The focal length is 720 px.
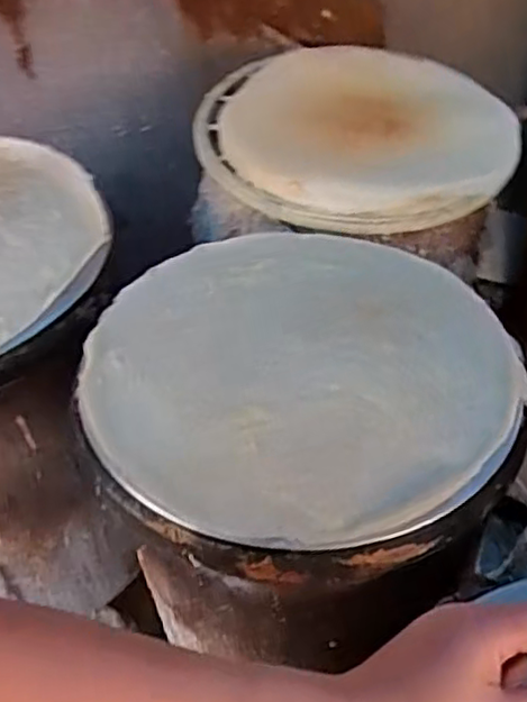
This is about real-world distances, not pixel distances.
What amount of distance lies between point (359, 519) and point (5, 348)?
1.147 feet

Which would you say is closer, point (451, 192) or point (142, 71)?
point (451, 192)

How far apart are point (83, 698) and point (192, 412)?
0.955 ft

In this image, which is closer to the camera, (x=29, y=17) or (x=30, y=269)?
(x=30, y=269)

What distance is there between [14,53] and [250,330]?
69.0cm

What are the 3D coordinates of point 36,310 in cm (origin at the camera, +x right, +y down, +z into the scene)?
(-20.4, -3.7, 67.8)

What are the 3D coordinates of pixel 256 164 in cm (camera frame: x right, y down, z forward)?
(-0.6, -21.7, 84.0)

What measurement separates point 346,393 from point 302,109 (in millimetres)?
473

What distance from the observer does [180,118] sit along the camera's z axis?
1.171 meters

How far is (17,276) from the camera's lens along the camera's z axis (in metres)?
0.705

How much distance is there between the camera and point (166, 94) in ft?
3.726

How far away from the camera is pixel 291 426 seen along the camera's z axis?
22.13 inches

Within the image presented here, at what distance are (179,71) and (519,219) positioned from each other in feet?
2.898

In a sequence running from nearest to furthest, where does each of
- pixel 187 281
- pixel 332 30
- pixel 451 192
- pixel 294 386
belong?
1. pixel 294 386
2. pixel 187 281
3. pixel 451 192
4. pixel 332 30

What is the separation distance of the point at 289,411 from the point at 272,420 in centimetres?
1.6

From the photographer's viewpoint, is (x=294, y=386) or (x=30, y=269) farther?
(x=30, y=269)

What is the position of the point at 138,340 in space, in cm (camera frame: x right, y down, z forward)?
(-10.6, -0.9, 63.7)

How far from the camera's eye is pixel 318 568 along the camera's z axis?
49.6 cm

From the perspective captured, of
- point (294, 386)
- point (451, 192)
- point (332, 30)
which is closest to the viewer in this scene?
point (294, 386)

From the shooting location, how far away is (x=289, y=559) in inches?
19.55

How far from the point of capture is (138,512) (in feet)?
1.759

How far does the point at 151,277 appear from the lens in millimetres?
695

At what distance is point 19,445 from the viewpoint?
2.368 feet
